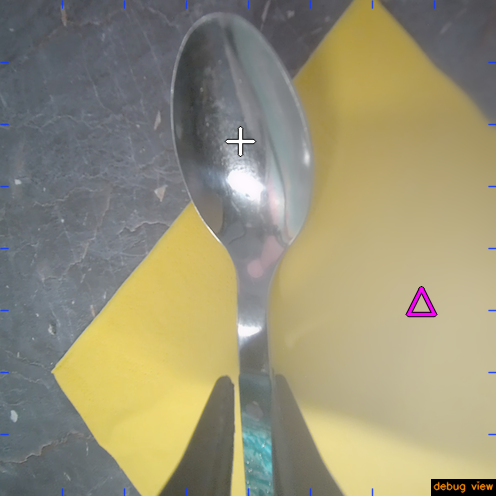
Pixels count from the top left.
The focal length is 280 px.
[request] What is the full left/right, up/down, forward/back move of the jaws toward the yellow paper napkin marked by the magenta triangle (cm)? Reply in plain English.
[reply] Roughly 5.3 cm to the right, 3.3 cm up and 0.6 cm forward.
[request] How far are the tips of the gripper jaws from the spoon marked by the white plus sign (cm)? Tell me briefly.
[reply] About 7.7 cm straight-line.
